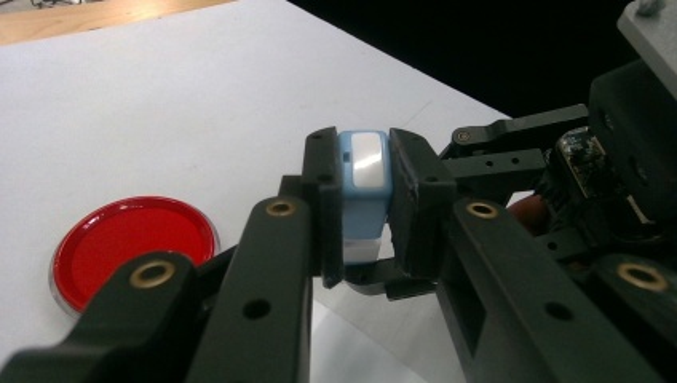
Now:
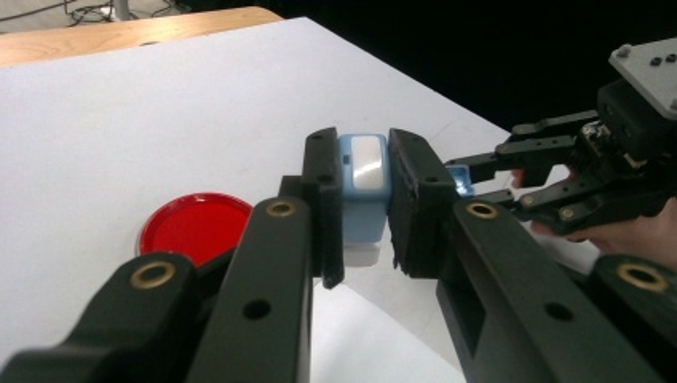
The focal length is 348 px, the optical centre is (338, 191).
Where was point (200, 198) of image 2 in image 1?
[138, 202]
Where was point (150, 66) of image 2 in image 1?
[90, 54]
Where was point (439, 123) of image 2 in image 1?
[418, 103]
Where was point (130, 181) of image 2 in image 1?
[55, 187]
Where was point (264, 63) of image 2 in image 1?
[223, 45]
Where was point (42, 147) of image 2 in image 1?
out of view
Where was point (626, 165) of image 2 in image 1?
moved
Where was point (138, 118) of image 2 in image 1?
[70, 115]
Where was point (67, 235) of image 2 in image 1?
out of view
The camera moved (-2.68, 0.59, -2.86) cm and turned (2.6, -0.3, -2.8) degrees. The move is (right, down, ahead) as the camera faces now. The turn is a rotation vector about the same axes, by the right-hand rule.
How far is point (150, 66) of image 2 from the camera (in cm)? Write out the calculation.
Match in image 1: (90, 54)
Lens distortion: small
Corrected for the turn = (90, 54) rotated by (-2.6, 0.3, 2.8) degrees = (103, 61)
Shift in x = 103 - 150 = -47 px
Pixels from centre = 103 - 338 = -235 px
Depth = (focal length * move right - pixels from centre * move ahead) / shift = (348 * (-2.68) - (-235) * (-2.86)) / (-47) = (-932.64 - 672.1) / (-47) = -1604.74 / (-47) = 34.1 cm
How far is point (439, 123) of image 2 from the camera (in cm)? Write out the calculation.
Match in image 1: (418, 103)
Lens distortion: small
Corrected for the turn = (418, 103) rotated by (-2.6, 0.3, 2.8) degrees = (423, 124)
Shift in x = 423 - 439 = -16 px
Pixels from centre = 423 - 338 = 85 px
Depth = (focal length * move right - pixels from centre * move ahead) / shift = (348 * (-2.68) - 85 * (-2.86)) / (-16) = (-932.64 - (-243.1)) / (-16) = -689.54 / (-16) = 43.1 cm
